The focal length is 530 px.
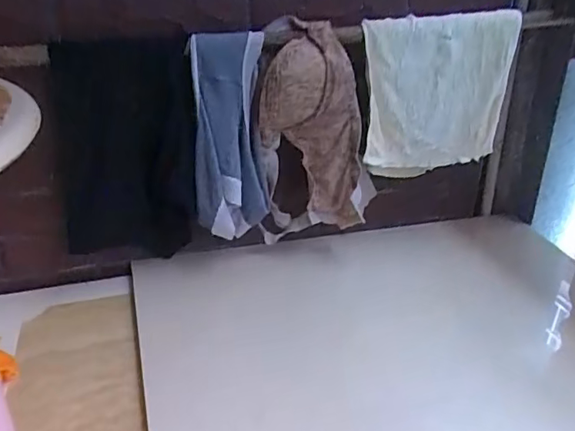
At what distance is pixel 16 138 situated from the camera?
39.8 cm

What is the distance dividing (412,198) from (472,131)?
187mm

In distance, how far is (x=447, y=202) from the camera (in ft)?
3.37

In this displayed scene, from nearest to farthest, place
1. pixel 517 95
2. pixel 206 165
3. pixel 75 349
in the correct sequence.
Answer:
pixel 75 349 → pixel 206 165 → pixel 517 95

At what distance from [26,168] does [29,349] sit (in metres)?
0.23

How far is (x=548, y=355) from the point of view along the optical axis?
101.1 centimetres

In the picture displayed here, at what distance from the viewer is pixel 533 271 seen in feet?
3.29

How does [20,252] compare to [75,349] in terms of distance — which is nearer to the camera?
[75,349]

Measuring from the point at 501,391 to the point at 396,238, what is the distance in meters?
0.40

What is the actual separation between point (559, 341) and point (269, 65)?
747 mm

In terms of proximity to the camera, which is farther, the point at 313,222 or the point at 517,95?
the point at 517,95

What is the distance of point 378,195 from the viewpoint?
0.96m

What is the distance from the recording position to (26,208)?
743mm

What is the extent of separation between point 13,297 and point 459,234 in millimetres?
759

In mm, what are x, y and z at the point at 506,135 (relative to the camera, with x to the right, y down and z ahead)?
(425, -154, 1019)

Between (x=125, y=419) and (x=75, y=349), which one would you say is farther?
(x=75, y=349)

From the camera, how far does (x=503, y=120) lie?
1.00 metres

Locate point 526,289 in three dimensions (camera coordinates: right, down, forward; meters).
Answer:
(0.458, 0.141, 1.009)

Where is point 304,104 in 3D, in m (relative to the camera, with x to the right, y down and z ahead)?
(0.024, -0.155, 0.731)

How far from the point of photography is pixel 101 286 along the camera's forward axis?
0.79 metres

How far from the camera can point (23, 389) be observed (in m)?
0.59

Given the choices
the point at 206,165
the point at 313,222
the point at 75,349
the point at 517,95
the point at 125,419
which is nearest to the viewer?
the point at 125,419

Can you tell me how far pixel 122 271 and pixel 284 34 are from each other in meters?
0.43
